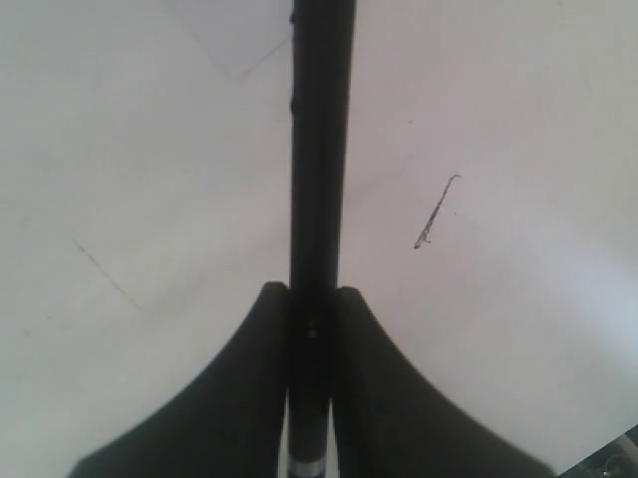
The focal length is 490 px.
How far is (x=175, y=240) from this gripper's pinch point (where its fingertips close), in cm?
5.6

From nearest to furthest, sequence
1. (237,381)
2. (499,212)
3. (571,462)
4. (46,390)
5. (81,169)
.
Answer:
(237,381) < (81,169) < (46,390) < (499,212) < (571,462)

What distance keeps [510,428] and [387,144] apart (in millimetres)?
208

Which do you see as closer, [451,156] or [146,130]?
[146,130]

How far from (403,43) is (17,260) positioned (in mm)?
123

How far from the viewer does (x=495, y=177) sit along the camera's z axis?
0.18m

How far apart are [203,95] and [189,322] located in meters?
0.08

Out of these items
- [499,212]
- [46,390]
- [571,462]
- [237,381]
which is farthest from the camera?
[571,462]

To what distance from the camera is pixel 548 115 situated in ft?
0.59

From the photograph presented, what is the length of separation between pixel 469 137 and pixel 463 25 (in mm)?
38

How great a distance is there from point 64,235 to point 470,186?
0.442 feet

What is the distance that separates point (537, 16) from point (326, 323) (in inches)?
4.74

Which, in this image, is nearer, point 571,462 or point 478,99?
point 478,99

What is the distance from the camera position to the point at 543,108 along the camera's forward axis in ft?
0.58

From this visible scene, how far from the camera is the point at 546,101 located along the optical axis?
0.18m

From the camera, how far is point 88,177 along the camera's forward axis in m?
0.13

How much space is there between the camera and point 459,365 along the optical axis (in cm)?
23.4

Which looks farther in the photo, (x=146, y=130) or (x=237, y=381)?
(x=146, y=130)

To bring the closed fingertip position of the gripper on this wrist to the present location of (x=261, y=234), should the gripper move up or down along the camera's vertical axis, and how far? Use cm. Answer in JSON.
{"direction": "up", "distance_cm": 2.6}

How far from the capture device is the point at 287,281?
0.560 feet

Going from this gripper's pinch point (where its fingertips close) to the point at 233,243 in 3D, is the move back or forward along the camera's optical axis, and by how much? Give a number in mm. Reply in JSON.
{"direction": "forward", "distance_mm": 35}

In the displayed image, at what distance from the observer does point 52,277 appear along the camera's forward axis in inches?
5.47

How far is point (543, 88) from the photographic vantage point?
0.17 metres

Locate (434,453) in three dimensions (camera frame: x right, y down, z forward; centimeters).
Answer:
(1.4, 2.9, 6.0)

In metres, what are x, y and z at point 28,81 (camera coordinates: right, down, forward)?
(-0.067, -0.031, 0.114)

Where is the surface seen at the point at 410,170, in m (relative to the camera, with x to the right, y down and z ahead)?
(0.032, -0.016, 0.168)

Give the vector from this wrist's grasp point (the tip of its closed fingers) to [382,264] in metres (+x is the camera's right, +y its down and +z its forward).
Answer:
(0.025, -0.014, 0.063)
